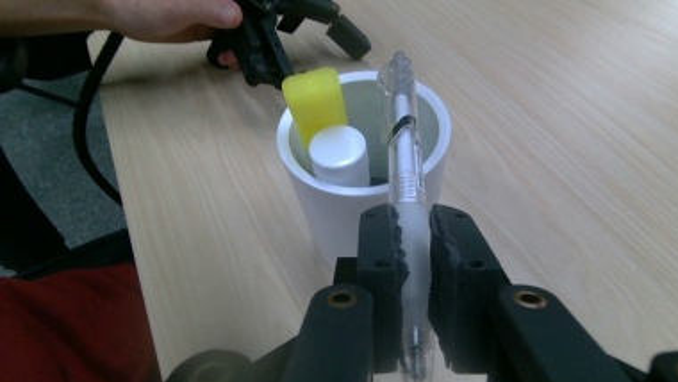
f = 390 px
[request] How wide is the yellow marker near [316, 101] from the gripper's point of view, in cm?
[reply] 2.3cm
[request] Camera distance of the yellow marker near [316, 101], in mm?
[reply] 162mm
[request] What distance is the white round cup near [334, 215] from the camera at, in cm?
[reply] 18.5cm
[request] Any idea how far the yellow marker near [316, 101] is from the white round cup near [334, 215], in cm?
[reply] 5.4cm
